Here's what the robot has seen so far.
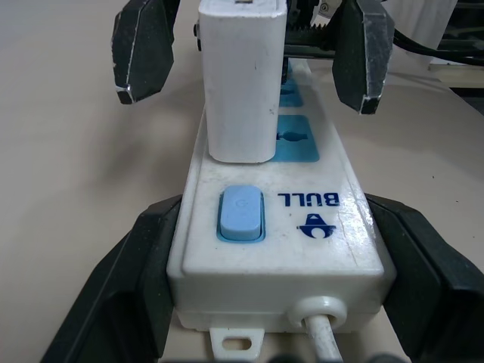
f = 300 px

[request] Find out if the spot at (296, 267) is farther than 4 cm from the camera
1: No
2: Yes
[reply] 2: Yes
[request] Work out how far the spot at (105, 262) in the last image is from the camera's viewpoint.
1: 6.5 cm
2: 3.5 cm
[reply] 1: 6.5 cm
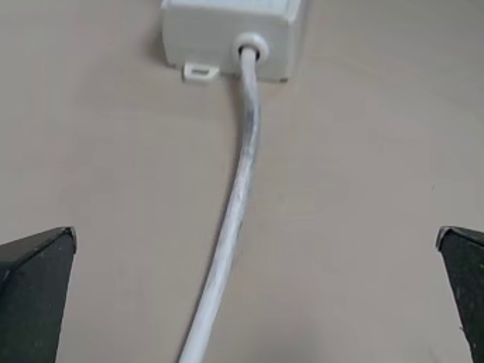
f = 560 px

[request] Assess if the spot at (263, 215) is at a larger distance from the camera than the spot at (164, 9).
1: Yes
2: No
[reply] 2: No
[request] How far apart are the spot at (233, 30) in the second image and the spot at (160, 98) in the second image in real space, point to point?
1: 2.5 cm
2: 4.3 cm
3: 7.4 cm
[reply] 2: 4.3 cm
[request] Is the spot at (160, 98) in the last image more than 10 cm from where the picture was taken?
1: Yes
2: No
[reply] 1: Yes
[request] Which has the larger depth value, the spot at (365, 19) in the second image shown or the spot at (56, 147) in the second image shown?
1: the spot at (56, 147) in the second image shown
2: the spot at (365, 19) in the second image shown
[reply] 2: the spot at (365, 19) in the second image shown
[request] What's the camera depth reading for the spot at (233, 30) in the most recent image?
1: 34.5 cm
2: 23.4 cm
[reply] 2: 23.4 cm
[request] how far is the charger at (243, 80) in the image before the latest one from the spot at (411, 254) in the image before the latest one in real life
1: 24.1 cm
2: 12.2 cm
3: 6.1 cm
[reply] 3: 6.1 cm
